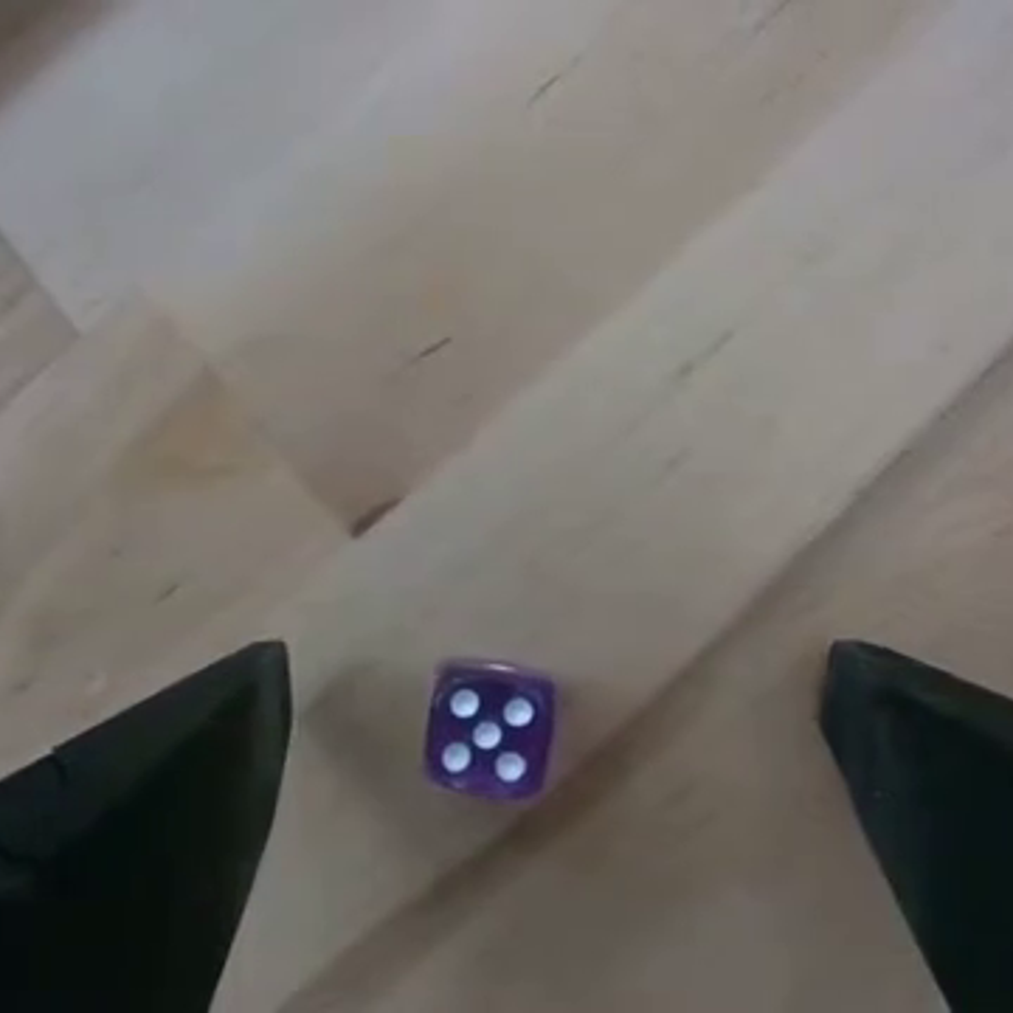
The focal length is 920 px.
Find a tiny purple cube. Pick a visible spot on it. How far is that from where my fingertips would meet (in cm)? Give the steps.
Where the fingertips would meet: at (570, 674), depth ~ 11.0 cm
Tiny purple cube: at (488, 749), depth ~ 9.6 cm
Ahead = object depth - fingertip depth = 9.6 - 11.0 = -1.4 cm
Right of the fingertips ~ -1.0 cm
Down from the fingertips ~ 0.6 cm
Distance = sqrt(ahead**2 + right**2 + down**2) = sqrt((-1.4)**2 + (-1.0)**2 + 0.6**2) = 1.8 cm
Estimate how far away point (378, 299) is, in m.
0.11
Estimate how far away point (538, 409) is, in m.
0.11
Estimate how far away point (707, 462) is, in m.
0.11
